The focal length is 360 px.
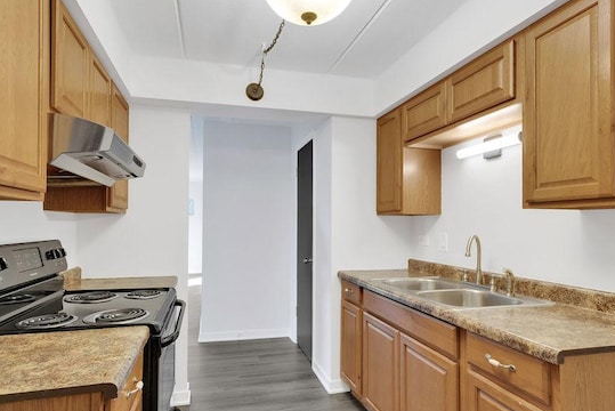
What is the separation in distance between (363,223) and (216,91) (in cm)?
151

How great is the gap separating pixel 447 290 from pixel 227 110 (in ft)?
6.52

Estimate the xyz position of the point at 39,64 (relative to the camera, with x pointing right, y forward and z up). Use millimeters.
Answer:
(-922, 1219, 484)

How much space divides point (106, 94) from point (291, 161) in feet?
7.62

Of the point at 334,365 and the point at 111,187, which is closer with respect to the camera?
the point at 111,187

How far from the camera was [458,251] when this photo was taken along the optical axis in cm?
253

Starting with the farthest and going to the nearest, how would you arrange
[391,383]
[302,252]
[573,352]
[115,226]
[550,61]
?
[302,252] → [115,226] → [391,383] → [550,61] → [573,352]

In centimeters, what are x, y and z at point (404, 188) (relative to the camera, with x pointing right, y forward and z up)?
(70, 268, 12)

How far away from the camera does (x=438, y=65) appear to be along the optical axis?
2211 mm

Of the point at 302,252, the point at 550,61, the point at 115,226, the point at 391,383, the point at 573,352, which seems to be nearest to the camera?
the point at 573,352

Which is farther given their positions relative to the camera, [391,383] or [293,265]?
[293,265]

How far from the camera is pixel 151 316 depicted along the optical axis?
4.82 ft

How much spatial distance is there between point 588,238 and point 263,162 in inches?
120

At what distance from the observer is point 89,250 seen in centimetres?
248

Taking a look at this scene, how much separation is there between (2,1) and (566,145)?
1.97 meters

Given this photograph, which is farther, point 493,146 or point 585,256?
point 493,146

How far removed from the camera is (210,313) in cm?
390

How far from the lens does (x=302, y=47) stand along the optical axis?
2447 mm

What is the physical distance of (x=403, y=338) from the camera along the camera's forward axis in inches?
77.8

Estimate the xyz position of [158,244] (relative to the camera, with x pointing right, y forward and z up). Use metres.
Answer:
(-1.10, 2.61, -0.29)

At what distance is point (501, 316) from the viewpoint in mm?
1477

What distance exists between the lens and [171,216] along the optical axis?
8.69 feet

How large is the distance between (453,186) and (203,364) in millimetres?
2584
